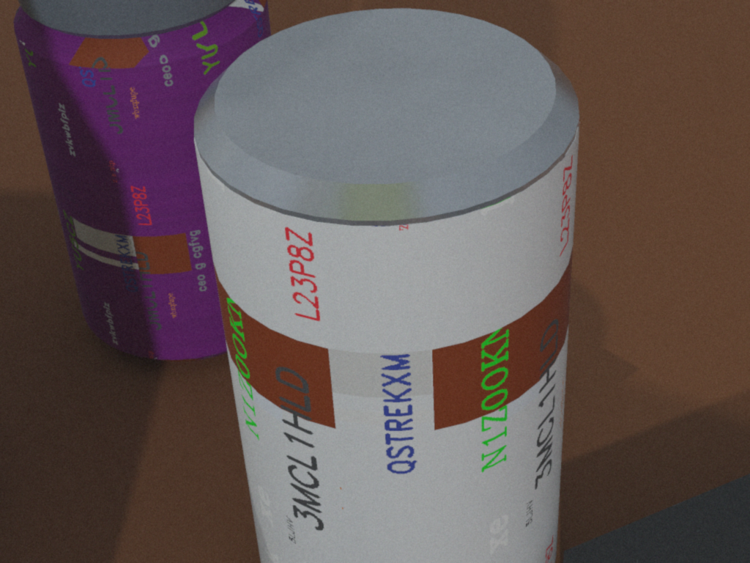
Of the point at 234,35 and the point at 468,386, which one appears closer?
the point at 468,386

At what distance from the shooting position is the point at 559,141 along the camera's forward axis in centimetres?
21.6

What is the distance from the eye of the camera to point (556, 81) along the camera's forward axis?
0.226 meters

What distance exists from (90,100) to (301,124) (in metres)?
0.100

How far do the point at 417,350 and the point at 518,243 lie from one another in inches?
0.96

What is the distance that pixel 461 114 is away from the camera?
0.716 ft

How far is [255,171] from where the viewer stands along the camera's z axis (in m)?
0.210

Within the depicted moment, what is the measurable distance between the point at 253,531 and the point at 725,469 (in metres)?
0.113

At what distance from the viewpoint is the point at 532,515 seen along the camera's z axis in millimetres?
262

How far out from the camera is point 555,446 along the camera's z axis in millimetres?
261

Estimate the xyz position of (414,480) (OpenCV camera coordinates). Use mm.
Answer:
(7, 36, 239)

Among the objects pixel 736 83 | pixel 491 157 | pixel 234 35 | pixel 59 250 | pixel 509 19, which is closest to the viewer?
pixel 491 157

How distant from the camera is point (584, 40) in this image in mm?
485

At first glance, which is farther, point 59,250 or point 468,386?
point 59,250

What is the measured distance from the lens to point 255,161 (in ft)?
0.692

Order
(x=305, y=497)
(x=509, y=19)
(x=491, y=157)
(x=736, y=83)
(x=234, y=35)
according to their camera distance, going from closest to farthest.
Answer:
(x=491, y=157) < (x=305, y=497) < (x=234, y=35) < (x=736, y=83) < (x=509, y=19)

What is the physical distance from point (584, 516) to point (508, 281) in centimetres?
10.9

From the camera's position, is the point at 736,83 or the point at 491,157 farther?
the point at 736,83

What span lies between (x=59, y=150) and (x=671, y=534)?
166 millimetres

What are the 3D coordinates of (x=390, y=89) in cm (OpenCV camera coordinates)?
(0.3, -3.2, 22.6)

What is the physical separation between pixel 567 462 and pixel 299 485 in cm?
9.6

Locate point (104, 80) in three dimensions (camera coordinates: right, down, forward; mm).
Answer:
(-61, -45, 298)

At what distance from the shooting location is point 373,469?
0.237m
